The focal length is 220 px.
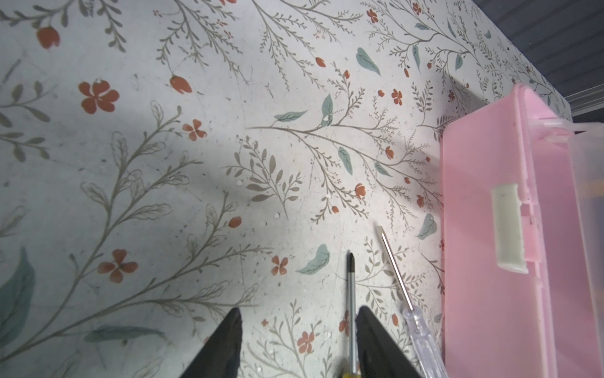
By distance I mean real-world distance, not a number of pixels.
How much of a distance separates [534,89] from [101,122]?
66.3cm

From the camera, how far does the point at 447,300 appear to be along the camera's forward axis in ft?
0.690

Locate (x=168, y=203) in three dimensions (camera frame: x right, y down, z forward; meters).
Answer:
(-0.072, 0.007, 0.119)

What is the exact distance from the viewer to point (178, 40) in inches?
5.32

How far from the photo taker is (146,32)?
12.7 cm

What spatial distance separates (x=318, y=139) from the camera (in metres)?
0.174

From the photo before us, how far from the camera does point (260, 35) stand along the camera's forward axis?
0.164 m

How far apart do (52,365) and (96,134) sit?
0.313ft

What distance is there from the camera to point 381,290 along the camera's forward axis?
0.180 m

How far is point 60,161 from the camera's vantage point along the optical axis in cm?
10.1

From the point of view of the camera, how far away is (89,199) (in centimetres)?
10.4

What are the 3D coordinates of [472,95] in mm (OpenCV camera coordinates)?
(234, -119, 312)

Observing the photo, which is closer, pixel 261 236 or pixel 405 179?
pixel 261 236

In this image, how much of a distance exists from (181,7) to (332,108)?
0.391 feet

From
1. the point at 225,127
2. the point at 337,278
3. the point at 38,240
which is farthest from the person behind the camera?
the point at 337,278

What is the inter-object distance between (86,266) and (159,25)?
12.8 cm

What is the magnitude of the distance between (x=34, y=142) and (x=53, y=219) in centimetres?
3.3

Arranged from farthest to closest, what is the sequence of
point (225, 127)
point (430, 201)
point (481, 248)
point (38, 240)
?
point (430, 201) → point (481, 248) → point (225, 127) → point (38, 240)

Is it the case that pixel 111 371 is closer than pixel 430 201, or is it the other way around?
pixel 111 371

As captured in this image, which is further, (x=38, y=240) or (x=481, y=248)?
(x=481, y=248)

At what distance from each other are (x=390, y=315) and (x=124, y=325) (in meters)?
0.177

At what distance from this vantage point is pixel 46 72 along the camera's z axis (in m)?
0.104

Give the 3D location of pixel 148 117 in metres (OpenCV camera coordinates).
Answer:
(-0.084, -0.036, 0.121)
